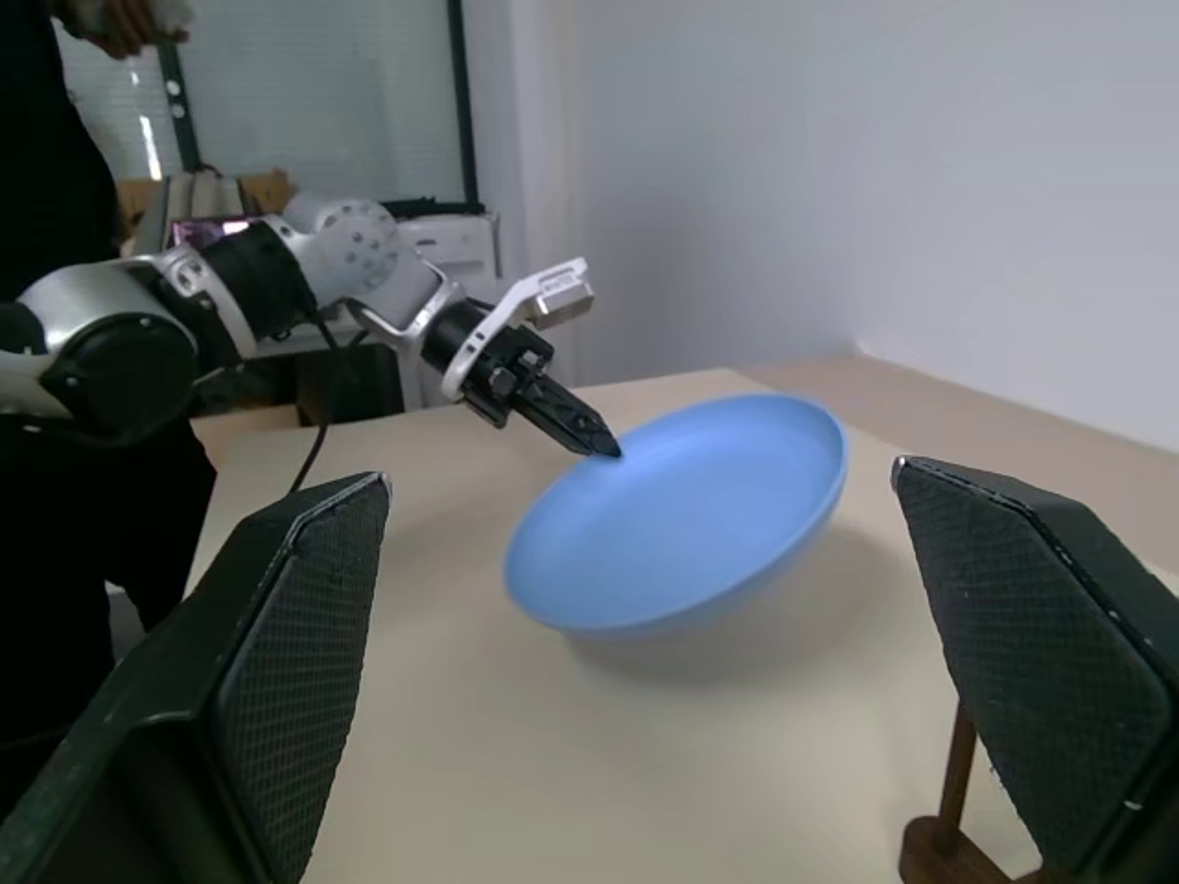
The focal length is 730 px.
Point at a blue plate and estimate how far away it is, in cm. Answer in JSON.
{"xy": [592, 553], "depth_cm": 42.3}
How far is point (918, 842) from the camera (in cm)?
27.0
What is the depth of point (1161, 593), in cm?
6.3
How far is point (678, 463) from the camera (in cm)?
47.2
